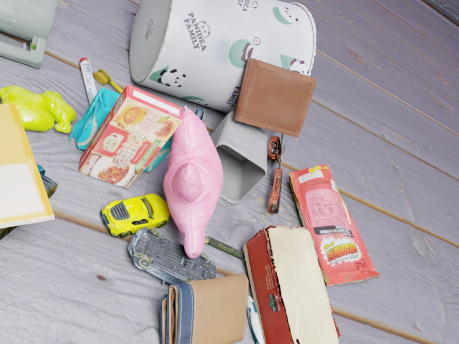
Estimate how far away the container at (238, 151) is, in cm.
77.1
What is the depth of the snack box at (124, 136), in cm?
60.8
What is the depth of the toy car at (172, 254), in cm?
60.5
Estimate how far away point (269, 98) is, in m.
0.74
